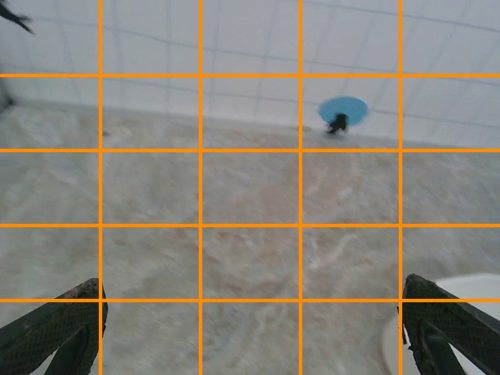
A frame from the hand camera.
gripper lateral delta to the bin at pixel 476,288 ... 223 mm right
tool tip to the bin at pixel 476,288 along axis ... 151 mm
